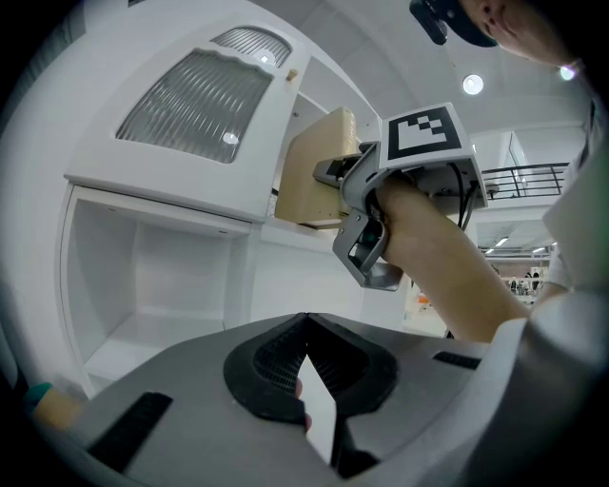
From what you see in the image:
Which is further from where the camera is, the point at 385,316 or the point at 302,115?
the point at 385,316

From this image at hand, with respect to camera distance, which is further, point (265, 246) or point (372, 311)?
point (372, 311)

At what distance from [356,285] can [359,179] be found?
699 mm

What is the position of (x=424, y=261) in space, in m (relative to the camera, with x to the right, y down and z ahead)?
(0.089, 0.014, 0.089)

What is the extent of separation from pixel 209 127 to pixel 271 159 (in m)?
0.10

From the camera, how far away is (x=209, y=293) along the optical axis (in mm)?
329

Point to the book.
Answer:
(314, 182)

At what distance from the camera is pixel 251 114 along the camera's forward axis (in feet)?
0.57

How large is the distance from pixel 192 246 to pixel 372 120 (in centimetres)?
85.6

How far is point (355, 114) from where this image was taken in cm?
50.8

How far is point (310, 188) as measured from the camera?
22.2cm

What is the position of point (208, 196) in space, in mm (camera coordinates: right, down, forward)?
(-114, -54, 146)

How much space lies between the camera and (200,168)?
0.14 metres

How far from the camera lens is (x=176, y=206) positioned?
0.13 metres

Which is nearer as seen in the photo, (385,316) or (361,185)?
(361,185)

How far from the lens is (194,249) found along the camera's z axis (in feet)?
1.03

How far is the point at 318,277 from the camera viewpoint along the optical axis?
1.830ft

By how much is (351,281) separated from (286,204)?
1.839ft
